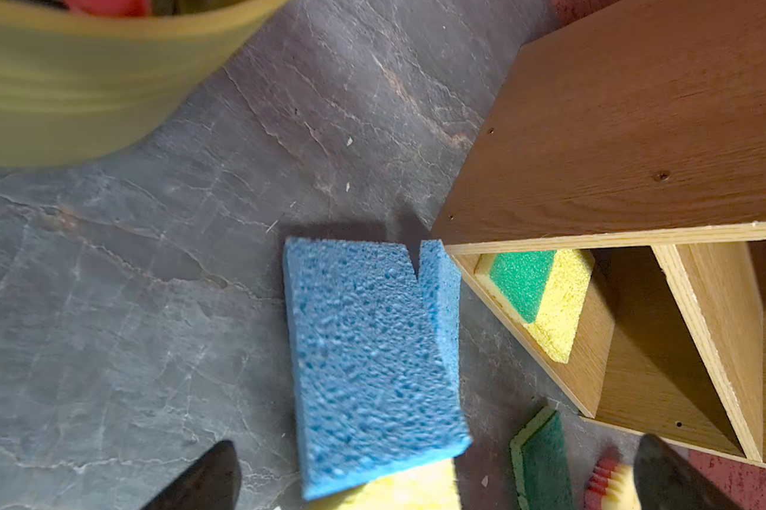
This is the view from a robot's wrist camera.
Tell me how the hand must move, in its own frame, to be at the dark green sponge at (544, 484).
10.7 centimeters right / 28.8 centimeters down / 18.0 centimeters forward.
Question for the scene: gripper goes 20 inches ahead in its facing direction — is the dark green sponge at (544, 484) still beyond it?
No.
